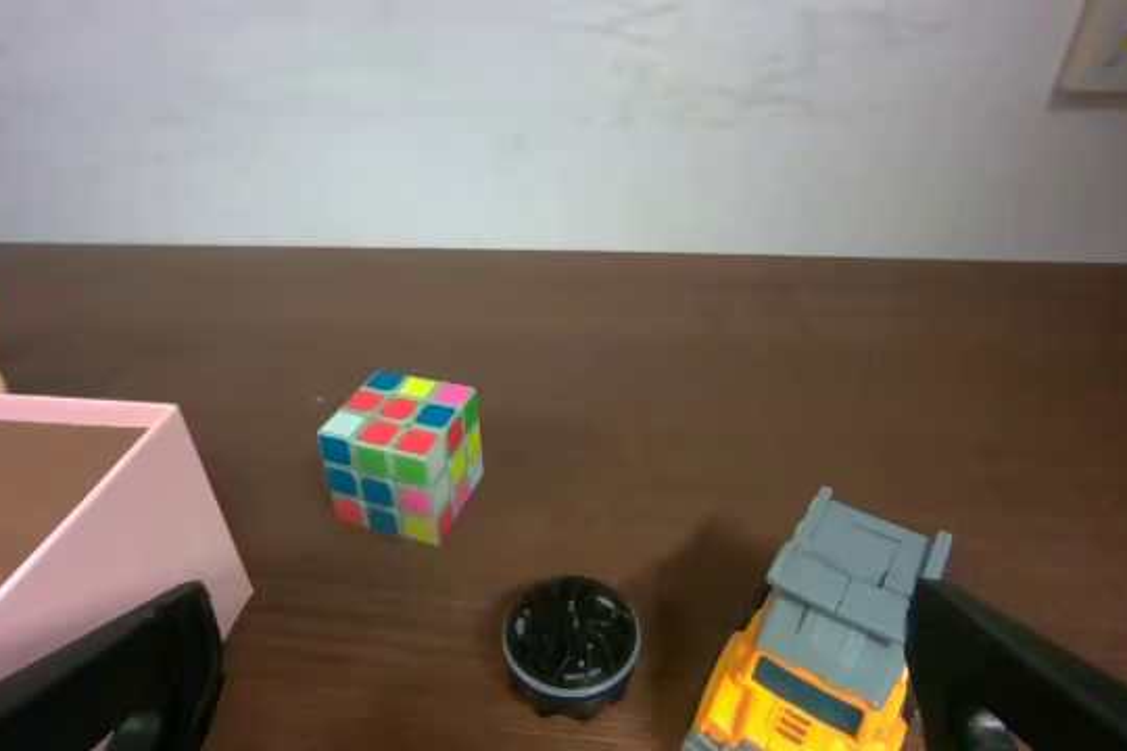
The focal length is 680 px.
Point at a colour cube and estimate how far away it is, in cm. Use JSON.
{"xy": [399, 439], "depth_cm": 30.1}
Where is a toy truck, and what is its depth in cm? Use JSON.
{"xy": [808, 681], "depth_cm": 19.7}
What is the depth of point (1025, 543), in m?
0.317
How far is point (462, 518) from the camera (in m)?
0.339
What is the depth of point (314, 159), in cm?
59.7
